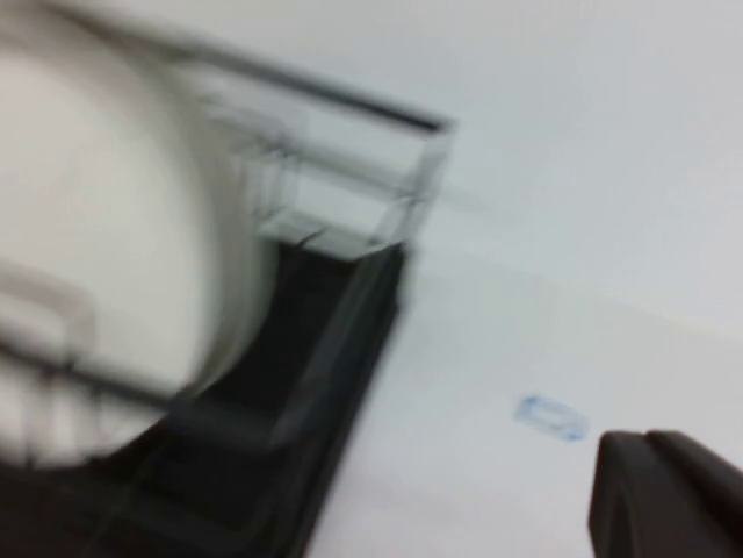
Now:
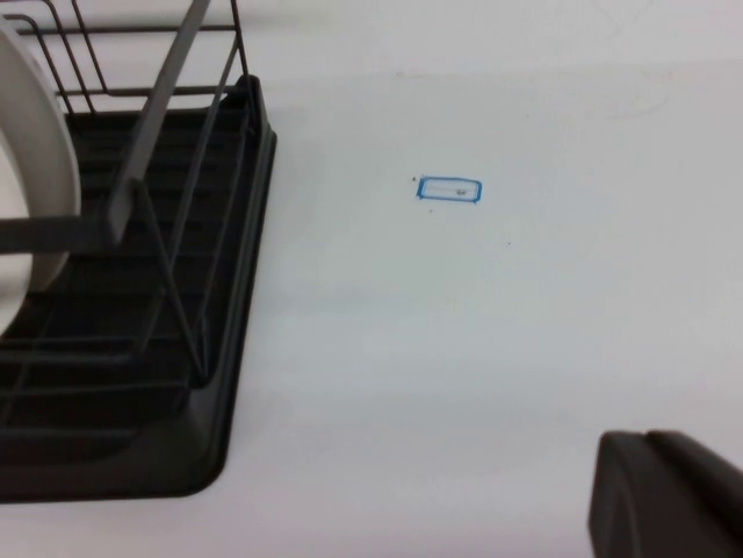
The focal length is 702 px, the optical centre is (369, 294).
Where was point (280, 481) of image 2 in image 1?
out of view
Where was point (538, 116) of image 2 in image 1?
[654, 373]
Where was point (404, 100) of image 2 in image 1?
[531, 308]
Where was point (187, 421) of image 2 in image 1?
out of view
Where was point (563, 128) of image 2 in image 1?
[676, 395]
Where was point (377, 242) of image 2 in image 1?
[471, 449]
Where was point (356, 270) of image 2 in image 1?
[444, 472]
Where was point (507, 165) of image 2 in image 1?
[613, 414]
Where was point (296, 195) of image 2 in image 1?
[407, 370]
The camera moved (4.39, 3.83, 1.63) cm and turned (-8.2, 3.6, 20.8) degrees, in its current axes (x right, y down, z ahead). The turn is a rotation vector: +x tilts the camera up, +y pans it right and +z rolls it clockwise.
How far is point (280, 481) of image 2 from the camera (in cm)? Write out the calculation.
Match in image 1: out of view, so can't triangulate
Depth ≈ 27.8 cm
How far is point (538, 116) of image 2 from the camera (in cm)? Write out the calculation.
Match in image 1: (654, 373)
Lens distortion: small
Corrected for the turn = (654, 373) rotated by (8.2, -3.6, -20.8) degrees = (597, 177)
Parallax in y = 177 - 116 = 61 px
Pixels from centre = 177 - 294 = -117 px
Depth = (focal length × move down - pixels from centre × move ahead) / parallax = (702 × 3.83 - (-117) × 1.63) / 61 = (2688.66 - (-190.71)) / 61 = 2879.37 / 61 = 47.2 cm
